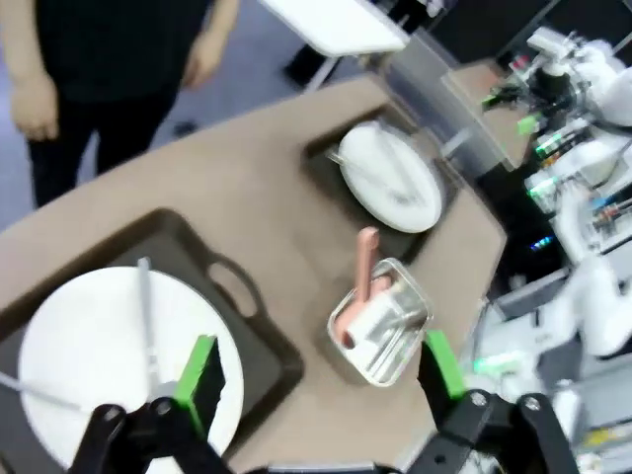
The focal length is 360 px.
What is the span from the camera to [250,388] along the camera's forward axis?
0.411 m

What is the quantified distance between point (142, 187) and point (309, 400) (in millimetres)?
369

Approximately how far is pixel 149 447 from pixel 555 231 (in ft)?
6.543

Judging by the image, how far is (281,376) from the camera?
0.440m

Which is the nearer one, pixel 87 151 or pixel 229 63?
pixel 87 151

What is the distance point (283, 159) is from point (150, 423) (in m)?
0.566

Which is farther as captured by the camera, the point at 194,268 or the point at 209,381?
the point at 194,268

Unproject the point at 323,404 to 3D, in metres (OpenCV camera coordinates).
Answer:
(0.012, 0.218, 0.450)

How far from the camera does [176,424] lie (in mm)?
84

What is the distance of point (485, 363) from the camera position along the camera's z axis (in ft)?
2.768

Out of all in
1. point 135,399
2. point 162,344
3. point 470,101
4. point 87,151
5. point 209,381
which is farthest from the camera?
point 470,101

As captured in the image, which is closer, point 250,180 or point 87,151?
point 250,180

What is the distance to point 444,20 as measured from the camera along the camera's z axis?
3777mm

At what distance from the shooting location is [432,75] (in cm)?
375.4

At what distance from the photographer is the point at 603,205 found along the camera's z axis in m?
2.172

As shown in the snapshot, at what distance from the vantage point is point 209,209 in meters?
0.498

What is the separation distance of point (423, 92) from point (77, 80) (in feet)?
11.678

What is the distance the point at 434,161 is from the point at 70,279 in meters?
0.841

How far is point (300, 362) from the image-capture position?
1.480 feet

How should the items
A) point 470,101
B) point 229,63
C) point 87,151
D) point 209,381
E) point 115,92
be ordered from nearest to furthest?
point 209,381 < point 115,92 < point 87,151 < point 470,101 < point 229,63

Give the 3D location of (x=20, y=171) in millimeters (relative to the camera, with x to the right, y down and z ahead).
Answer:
(-1181, -285, 1069)

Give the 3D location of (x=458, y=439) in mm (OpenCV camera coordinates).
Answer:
(37, 51, 78)

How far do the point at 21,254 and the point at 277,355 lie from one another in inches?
14.00
